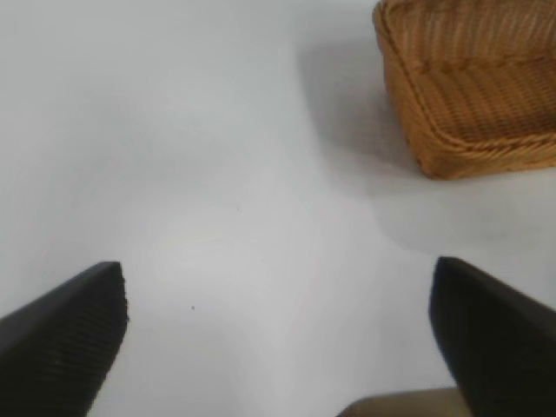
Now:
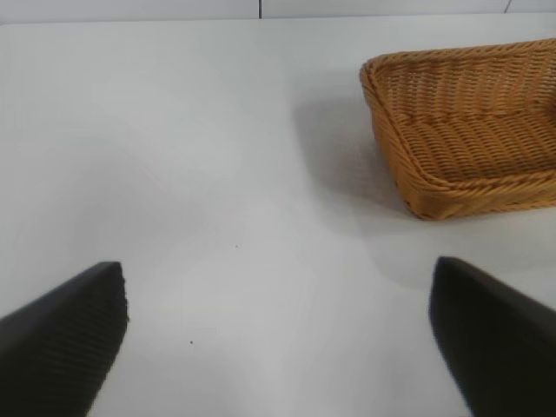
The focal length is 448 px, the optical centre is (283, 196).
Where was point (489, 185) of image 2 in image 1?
[508, 145]
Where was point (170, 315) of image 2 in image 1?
[170, 280]
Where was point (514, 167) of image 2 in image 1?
[534, 121]
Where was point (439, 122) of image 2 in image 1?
[455, 69]
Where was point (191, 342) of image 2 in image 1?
[193, 308]
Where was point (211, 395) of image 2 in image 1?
[213, 361]
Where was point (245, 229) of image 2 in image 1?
[246, 189]
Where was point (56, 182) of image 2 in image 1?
[46, 136]
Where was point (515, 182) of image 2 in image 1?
[537, 142]
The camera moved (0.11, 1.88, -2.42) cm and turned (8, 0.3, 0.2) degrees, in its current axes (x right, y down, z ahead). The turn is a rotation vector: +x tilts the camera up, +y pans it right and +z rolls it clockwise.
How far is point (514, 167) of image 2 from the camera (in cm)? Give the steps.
In image 1: (534, 121)
Lens distortion: small
With the camera's turn undone = (534, 121) rotated by (-8, -0.3, -0.2) degrees = (527, 184)
Shift in y = 184 − 167 = 17 px
Pixels from centre = 184 − 196 = -12 px
Depth = (focal length × move down − pixels from centre × move ahead) ÷ shift = (448 × 1.88 − (-12) × (-2.42)) ÷ 17 = (842.24 − 29.04) ÷ 17 = 813.2 ÷ 17 = 47.8 cm
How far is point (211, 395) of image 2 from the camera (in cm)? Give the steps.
In image 1: (213, 361)
Lens distortion: small
With the camera's turn undone = (213, 361) rotated by (-8, -0.3, -0.2) degrees = (207, 437)
Shift in y = 437 − 395 = 42 px
Pixels from centre = 437 − 196 = 241 px
Depth = (focal length × move down − pixels from centre × move ahead) ÷ shift = (448 × 1.88 − 241 × (-2.42)) ÷ 42 = (842.24 − (-583.22)) ÷ 42 = 1425.46 ÷ 42 = 33.9 cm
